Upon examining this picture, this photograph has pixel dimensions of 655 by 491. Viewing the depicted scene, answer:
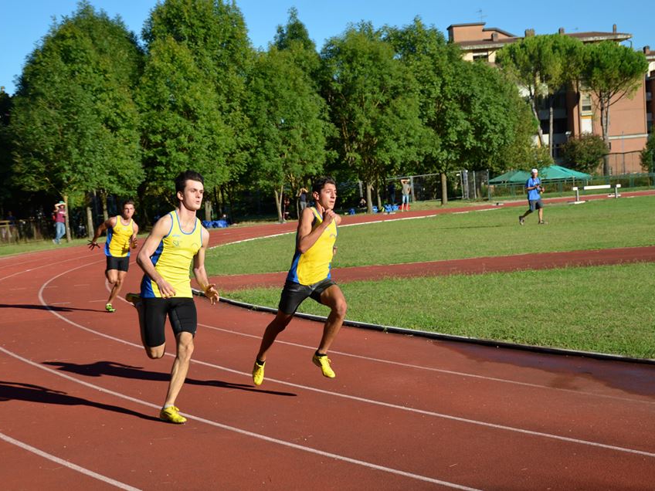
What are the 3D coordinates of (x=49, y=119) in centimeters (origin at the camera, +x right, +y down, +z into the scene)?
(-1500, -680, 4148)

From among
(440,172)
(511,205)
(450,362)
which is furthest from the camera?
(440,172)

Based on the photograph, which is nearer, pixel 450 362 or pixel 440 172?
pixel 450 362

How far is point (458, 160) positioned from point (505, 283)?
160ft

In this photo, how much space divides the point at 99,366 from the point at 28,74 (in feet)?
150

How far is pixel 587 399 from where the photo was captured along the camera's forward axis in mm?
7510

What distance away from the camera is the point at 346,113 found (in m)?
56.9

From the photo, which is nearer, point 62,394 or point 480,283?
point 62,394

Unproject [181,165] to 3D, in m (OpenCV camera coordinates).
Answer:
(-9.18, -5.04, 48.70)

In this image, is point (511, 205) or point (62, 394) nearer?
point (62, 394)

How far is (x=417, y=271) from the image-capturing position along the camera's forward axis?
1841cm

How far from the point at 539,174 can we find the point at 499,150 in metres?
7.67

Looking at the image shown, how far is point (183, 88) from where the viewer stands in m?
49.4

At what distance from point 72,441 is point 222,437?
4.37ft

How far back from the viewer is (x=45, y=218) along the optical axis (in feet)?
157

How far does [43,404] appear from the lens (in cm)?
811

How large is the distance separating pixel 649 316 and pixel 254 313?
21.5 ft

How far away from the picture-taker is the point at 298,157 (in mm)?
53100

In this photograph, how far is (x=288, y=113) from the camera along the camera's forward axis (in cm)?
5346

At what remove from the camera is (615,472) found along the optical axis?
5518 mm

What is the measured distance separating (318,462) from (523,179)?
62070 millimetres

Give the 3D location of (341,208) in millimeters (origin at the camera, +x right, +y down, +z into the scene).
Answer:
(1081, -2938, 62025)

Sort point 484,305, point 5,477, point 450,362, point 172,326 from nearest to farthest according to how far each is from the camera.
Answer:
point 5,477
point 172,326
point 450,362
point 484,305
